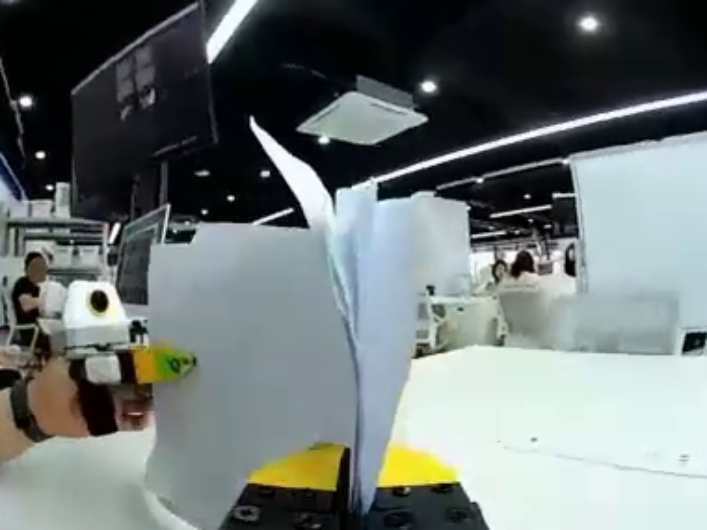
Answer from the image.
In this image, the depth of the surface at (x=410, y=173) is roughly 5.56 m.
The surface at (x=426, y=398) has a depth from the camera of 0.65 m.
The depth of the surface at (x=613, y=495) is 0.25 m.
